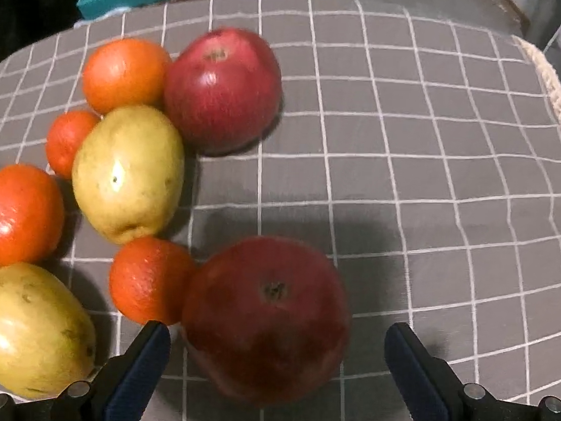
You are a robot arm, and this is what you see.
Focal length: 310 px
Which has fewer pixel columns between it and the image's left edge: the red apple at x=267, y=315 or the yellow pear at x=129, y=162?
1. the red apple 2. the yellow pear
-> 2
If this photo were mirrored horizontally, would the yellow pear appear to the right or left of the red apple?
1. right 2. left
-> 1
